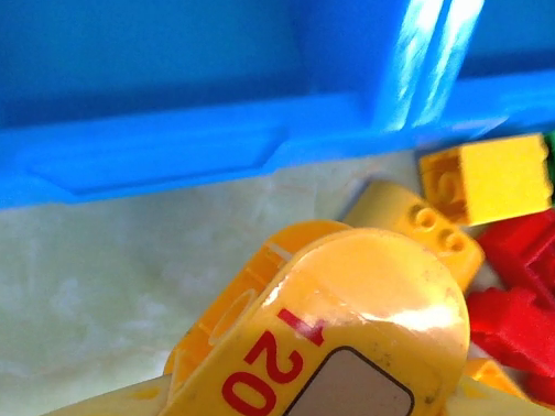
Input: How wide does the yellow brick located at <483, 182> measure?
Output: 3.2 cm
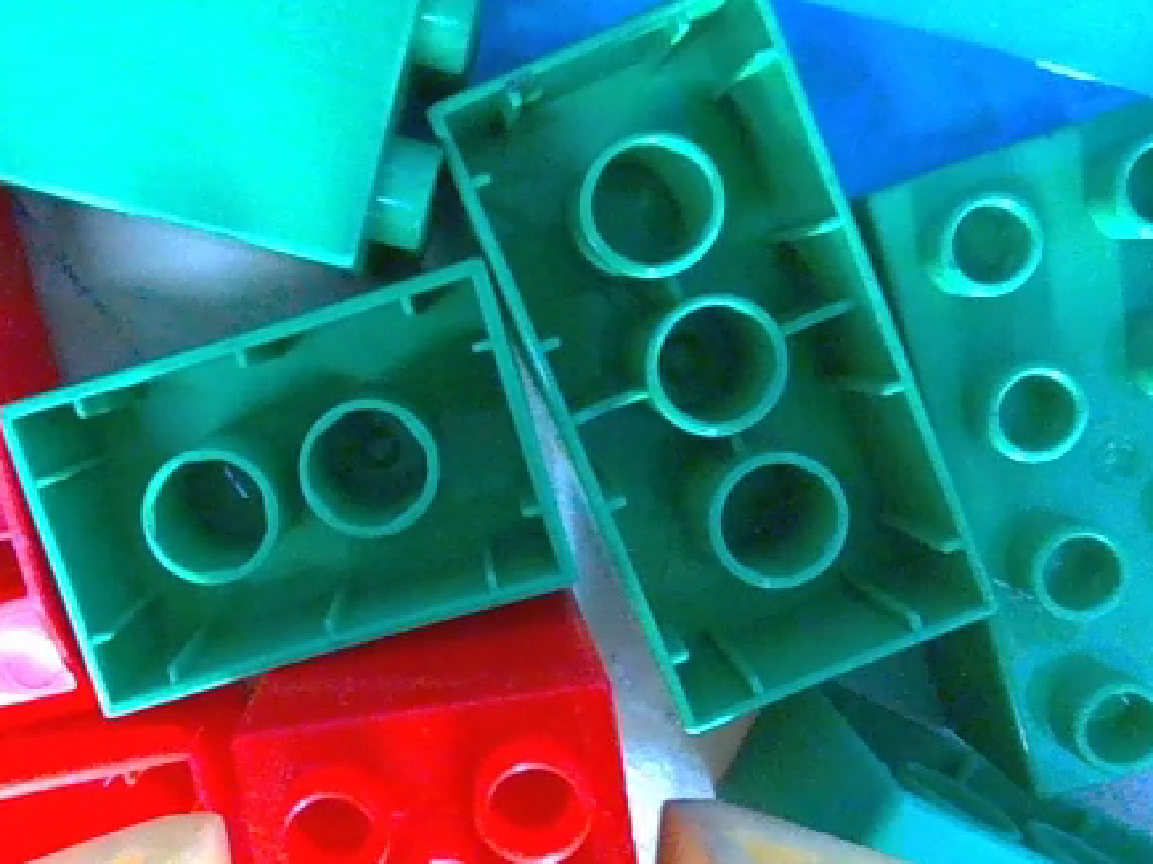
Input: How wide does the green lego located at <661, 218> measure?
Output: 3.1 cm
